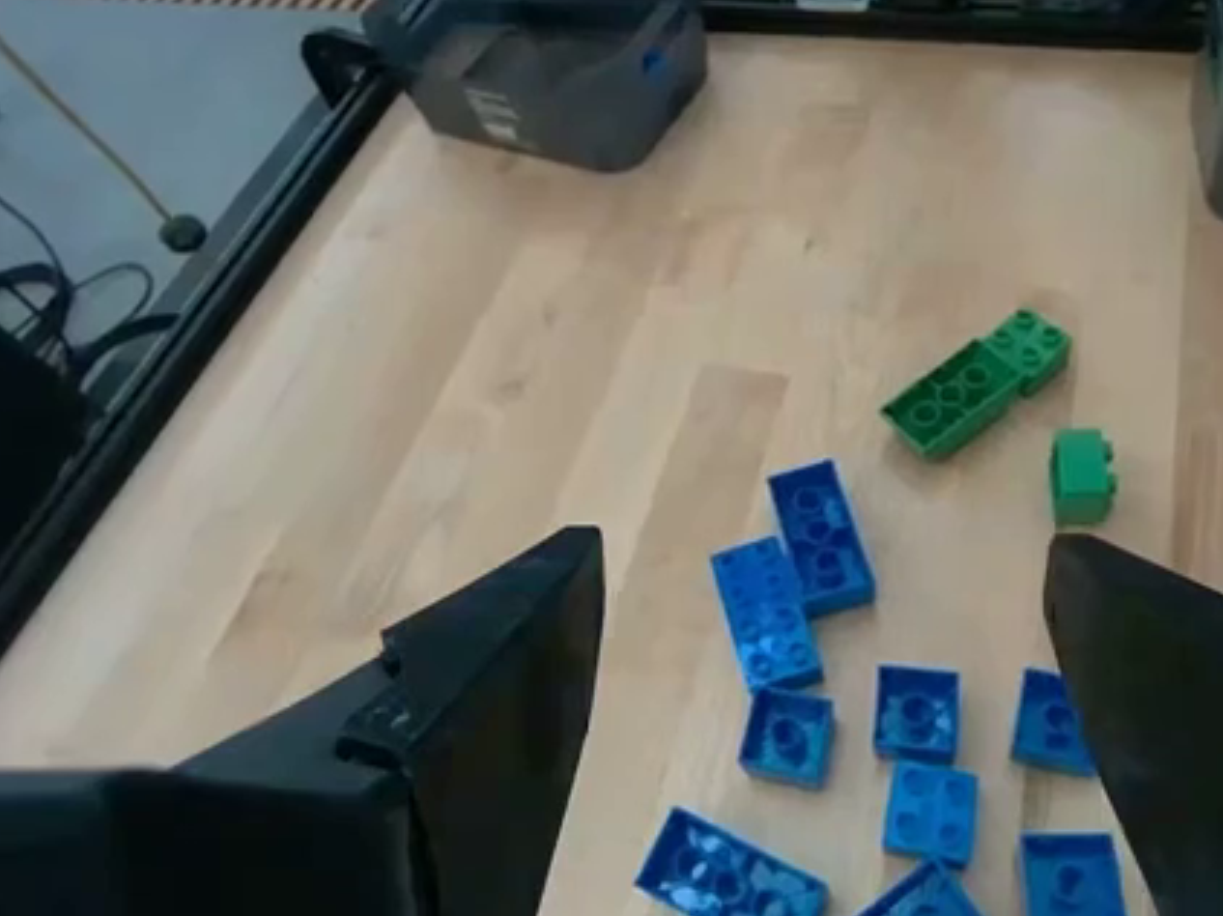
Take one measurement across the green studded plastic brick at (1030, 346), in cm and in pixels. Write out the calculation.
Physical span ≈ 3.5 cm
Edge pixels: (1009, 320), (1055, 376)
Span in the image = √((1055 - 1009)² + (376 - 320)²) = 72 px
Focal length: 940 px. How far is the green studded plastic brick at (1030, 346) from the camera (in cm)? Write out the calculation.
Depth = focal length × physical span / span in the image = 940 × 3.5 / 72 = 45.7 cm
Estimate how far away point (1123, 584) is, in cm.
8.9
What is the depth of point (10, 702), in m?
0.448
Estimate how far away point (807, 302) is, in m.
0.514
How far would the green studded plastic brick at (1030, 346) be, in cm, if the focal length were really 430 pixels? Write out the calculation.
Depth = focal length × physical span / span in the image = 430 × 3.5 / 72 = 20.9 cm
